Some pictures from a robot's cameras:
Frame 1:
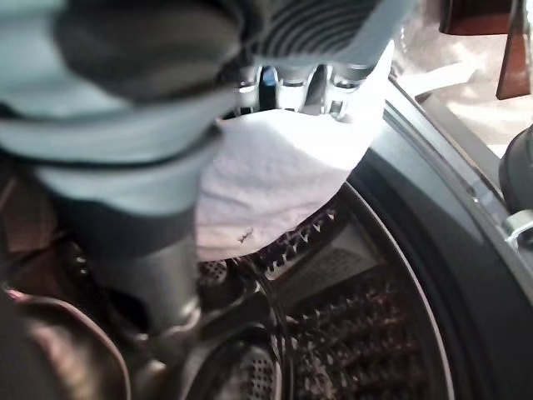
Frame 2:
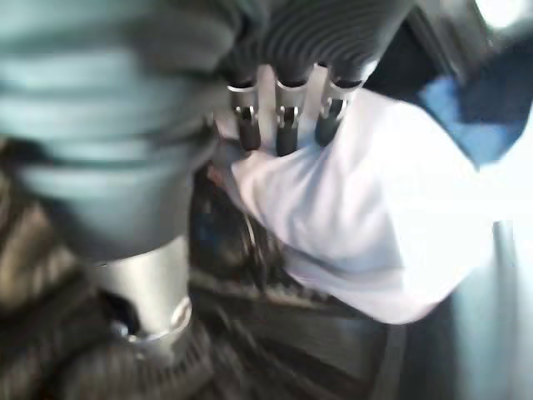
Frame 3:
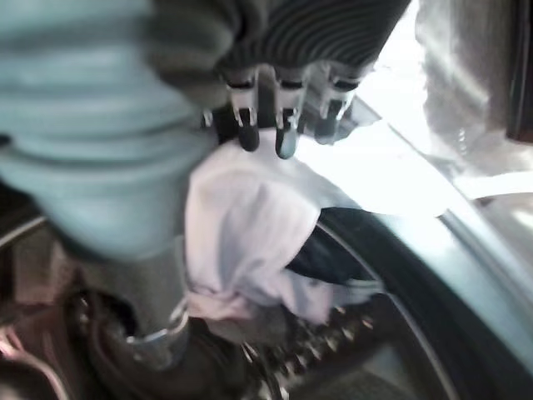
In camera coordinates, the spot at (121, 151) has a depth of 5.6 cm.
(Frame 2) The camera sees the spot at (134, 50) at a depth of 3.9 cm.
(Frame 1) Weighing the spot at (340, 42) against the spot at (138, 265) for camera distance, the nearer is the spot at (340, 42).
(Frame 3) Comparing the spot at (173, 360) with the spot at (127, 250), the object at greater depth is the spot at (173, 360).
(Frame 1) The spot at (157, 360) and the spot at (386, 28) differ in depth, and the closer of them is the spot at (386, 28).
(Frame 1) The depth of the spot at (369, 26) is 6.4 cm.
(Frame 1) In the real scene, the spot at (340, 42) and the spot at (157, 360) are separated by 16.4 cm, point to point.
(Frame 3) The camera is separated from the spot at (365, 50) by 7.4 cm.
